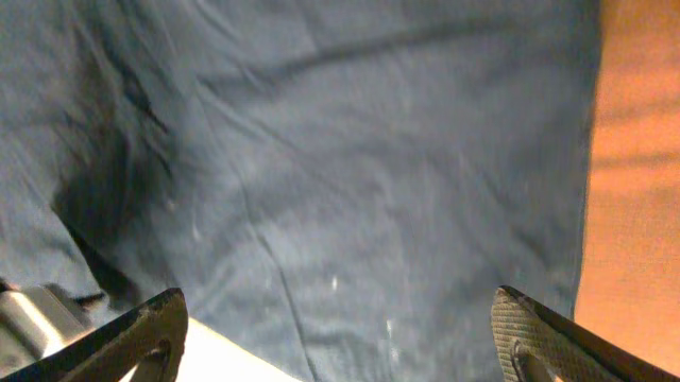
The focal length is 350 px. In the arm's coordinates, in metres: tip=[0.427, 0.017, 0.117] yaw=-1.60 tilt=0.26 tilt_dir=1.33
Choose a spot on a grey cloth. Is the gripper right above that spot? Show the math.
Grey cloth: pixel (305, 158)
Going straight down, the gripper lands at: (391, 172)
Gap right in the image ≈ -0.055 m
Gap up in the image ≈ 0.004 m
Image right, in the arm's axes = (cos(yaw), sin(yaw)) = (cos(-1.60), sin(-1.60)) = (-0.029, -1.000)
Image up, in the arm's axes = (-sin(yaw), cos(yaw)) = (1.000, -0.029)
Move = gap right * image right + gap up * image up = -0.055 * (-0.029, -1.000) + 0.004 * (1.000, -0.029) = (0.006, 0.055) m
Target = tip + move = (0.427, 0.017) + (0.006, 0.055) = (0.433, 0.072) m
Distance to move = sqrt(0.006^2 + 0.055^2) = 0.055 m
Lined up (within 0.02 m)? 0.055 >= 0.02, so no
